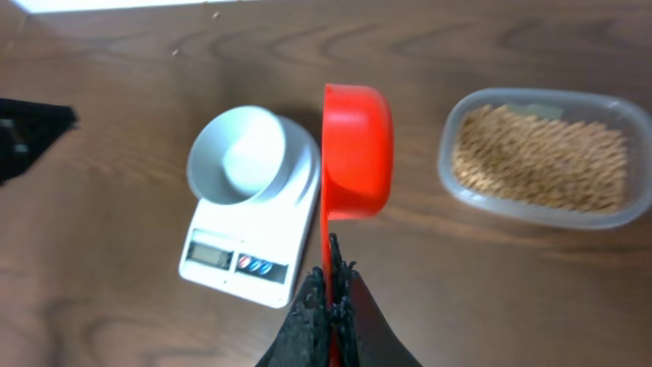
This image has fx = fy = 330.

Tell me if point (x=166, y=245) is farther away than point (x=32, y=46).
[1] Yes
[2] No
[2]
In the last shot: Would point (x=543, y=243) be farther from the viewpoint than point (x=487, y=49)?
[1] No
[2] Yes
[1]
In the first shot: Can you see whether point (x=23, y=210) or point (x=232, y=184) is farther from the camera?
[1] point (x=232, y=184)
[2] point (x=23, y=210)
[2]
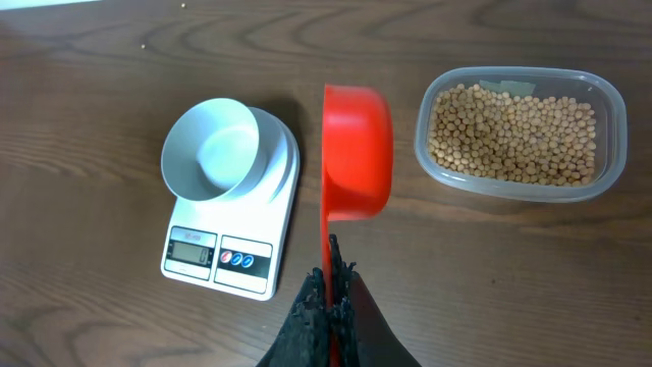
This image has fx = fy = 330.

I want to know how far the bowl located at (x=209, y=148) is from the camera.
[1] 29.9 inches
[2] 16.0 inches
[2]
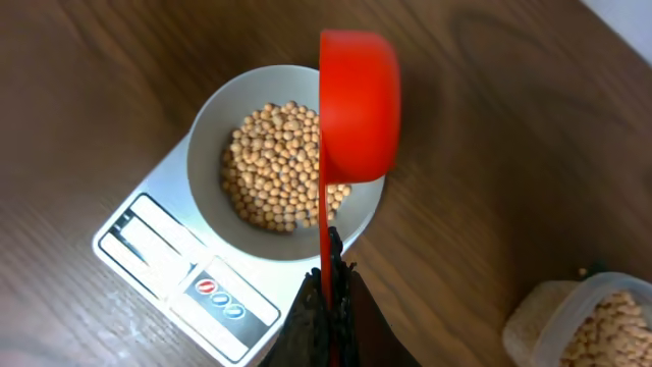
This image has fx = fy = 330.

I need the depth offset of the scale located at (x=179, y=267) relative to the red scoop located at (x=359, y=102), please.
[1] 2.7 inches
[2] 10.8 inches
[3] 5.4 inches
[3]
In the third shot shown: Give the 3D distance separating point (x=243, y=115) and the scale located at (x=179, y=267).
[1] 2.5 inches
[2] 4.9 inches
[2]
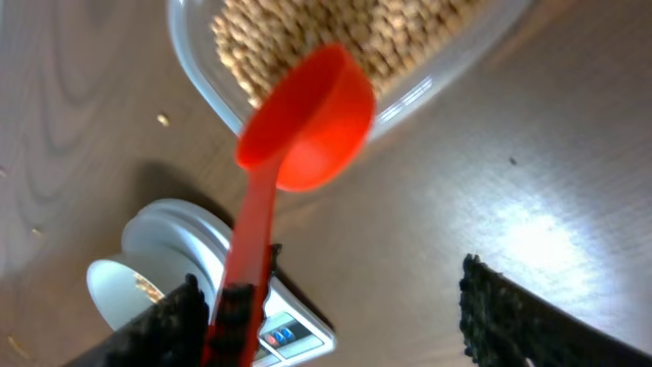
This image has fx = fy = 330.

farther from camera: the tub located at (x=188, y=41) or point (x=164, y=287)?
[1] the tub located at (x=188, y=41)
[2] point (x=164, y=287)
[2]
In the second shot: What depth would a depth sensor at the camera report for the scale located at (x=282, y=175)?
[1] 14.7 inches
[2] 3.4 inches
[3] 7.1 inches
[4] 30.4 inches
[1]
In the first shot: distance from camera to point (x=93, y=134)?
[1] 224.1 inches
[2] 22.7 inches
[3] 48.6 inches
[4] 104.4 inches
[2]
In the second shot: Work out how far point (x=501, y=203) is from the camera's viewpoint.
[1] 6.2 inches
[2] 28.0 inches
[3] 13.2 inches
[3]
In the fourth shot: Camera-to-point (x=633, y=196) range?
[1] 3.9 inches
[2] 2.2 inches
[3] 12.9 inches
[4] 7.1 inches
[4]
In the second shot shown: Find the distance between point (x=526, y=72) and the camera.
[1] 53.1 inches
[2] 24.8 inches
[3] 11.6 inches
[3]
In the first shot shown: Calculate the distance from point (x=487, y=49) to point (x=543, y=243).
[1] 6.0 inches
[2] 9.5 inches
[2]
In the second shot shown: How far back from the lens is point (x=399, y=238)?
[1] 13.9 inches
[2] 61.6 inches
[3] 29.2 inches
[1]
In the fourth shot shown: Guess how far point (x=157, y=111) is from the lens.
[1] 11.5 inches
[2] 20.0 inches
[1]
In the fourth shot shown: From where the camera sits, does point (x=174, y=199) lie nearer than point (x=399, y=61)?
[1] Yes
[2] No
[2]
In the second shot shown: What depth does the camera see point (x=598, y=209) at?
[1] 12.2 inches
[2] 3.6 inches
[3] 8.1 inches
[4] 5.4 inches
[1]
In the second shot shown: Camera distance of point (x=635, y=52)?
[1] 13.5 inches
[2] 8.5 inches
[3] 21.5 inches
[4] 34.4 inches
[1]
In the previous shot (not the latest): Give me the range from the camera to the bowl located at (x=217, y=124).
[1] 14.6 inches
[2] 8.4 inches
[2]
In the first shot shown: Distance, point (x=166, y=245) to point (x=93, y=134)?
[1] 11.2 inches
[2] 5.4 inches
[1]
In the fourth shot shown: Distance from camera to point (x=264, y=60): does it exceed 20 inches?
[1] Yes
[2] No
[2]
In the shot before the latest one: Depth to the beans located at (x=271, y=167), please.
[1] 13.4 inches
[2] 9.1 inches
[2]
